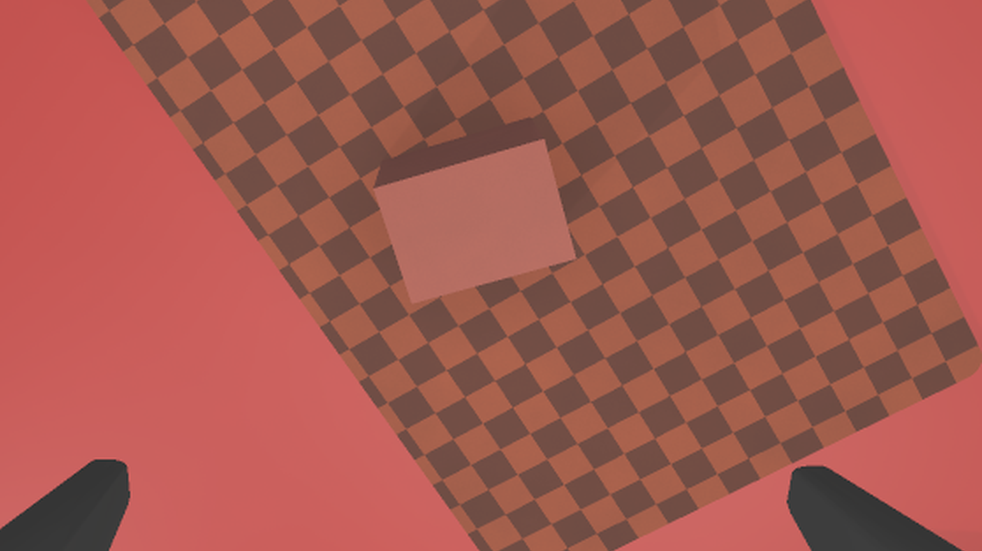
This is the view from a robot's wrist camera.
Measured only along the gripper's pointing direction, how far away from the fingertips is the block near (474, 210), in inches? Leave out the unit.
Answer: 4.7
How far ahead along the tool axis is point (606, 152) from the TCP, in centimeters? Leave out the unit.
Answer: 15.4
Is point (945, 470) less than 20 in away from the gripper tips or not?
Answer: yep
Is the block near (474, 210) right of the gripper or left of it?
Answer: right
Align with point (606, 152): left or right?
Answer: right
